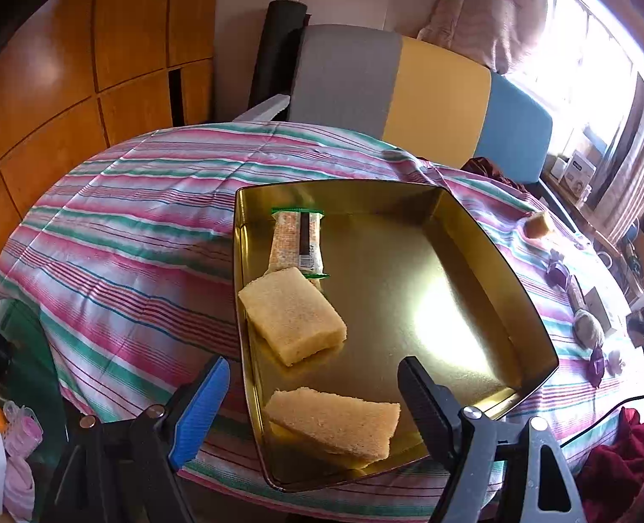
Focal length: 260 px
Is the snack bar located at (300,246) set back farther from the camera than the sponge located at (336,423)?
yes
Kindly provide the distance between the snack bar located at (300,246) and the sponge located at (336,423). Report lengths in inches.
6.7 inches
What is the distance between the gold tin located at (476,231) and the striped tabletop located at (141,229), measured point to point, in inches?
16.5 inches
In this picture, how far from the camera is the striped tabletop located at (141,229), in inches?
10.9 inches
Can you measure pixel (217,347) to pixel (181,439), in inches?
5.6 inches
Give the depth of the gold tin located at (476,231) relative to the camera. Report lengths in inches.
10.8 inches
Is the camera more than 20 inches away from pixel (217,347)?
no
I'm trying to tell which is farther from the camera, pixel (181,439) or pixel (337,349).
pixel (337,349)
